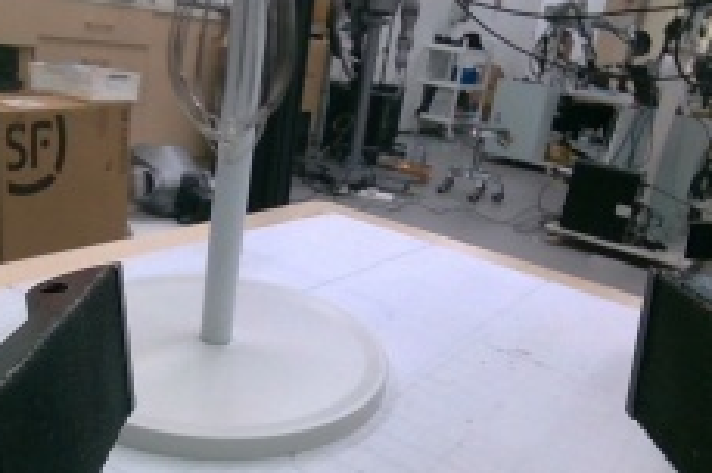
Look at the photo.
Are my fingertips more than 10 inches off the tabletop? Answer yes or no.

No.

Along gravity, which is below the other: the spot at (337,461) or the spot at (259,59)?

It's the spot at (337,461).

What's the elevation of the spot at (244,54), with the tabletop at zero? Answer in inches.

It's 7.0 inches up.

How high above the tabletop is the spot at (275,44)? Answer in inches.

It's 7.3 inches up.

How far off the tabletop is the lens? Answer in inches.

The camera is at 7.9 inches.

